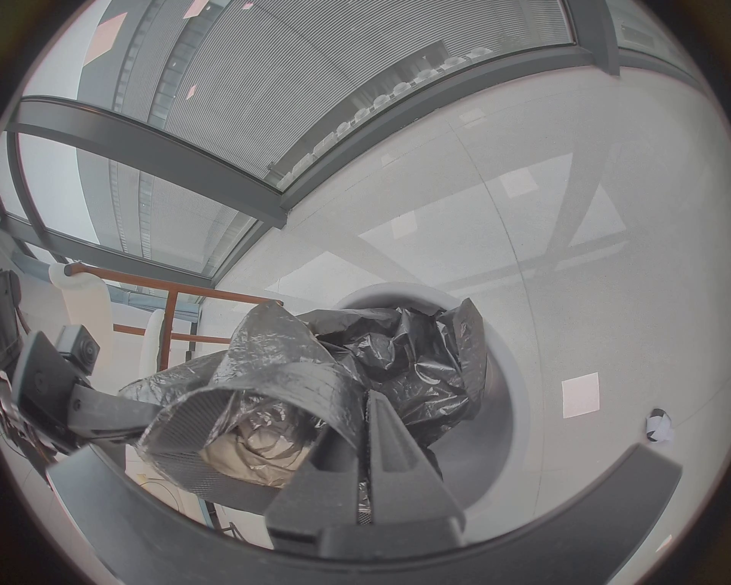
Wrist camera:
1. Please report the distance between the lens and point (476, 216).
35.4 centimeters
2. Can you tell me which is farther away, point (363, 130) or point (406, 191)?
point (363, 130)
3. Please estimate how far point (406, 191) lies from point (374, 135).
29.6 centimeters
